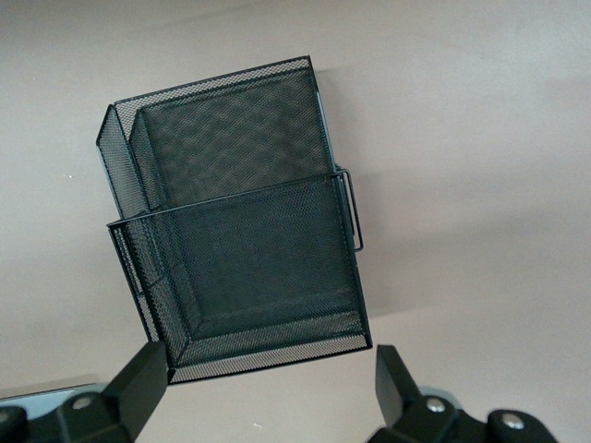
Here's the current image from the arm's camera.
What's the range from the camera to the point at (x=133, y=167)?
Answer: 44.1 cm.
Is the separation between the point at (x=371, y=249) and the camera under 110 cm?
Answer: Yes.
Tell me the distance from the viewpoint to the point at (x=174, y=379).
Answer: 41.2 cm.
How far is the point at (x=291, y=88) from where the picture was taken?
Answer: 48.2 cm.
